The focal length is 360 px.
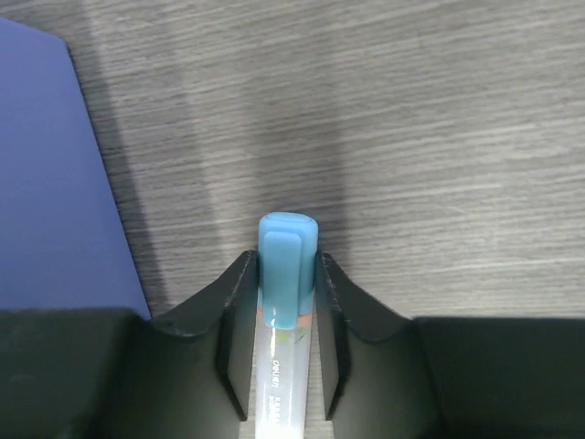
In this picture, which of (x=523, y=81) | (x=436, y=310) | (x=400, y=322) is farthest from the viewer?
(x=436, y=310)

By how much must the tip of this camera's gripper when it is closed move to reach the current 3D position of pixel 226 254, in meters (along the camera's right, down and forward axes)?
(-0.027, -0.002, 0.009)

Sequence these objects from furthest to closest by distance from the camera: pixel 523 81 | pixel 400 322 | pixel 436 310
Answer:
1. pixel 436 310
2. pixel 523 81
3. pixel 400 322

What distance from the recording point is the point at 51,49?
0.136 m

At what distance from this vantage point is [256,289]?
0.441 ft

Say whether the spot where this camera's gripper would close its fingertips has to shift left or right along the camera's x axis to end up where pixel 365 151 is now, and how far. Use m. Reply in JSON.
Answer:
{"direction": "right", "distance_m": 0.030}

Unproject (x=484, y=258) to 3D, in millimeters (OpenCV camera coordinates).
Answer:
(76, 16, 141)

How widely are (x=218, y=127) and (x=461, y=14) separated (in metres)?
0.097

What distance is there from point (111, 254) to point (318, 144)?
0.099 metres

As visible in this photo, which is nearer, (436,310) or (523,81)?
(523,81)

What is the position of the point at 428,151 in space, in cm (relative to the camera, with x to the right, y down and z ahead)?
(5.1, -2.6, 13.4)

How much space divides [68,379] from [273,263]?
10.3cm

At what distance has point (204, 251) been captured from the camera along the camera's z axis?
16.0 centimetres

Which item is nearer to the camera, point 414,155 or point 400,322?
point 400,322

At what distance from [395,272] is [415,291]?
0.039 ft

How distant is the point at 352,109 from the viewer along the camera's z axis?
135mm

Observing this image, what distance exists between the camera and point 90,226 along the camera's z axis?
14.4cm

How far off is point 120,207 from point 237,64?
0.269 feet

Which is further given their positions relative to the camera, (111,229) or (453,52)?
(111,229)

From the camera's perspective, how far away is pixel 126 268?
0.161 metres

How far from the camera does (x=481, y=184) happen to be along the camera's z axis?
134 millimetres

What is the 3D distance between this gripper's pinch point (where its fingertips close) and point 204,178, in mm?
50

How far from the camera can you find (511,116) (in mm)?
127

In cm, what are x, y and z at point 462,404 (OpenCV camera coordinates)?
(1.4, 1.5, 3.0)

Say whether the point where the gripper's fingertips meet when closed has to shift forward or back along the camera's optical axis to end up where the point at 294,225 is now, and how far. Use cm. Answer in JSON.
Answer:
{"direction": "back", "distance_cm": 2.0}

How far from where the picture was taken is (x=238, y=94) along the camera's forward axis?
5.54 inches

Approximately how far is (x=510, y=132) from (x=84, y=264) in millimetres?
167
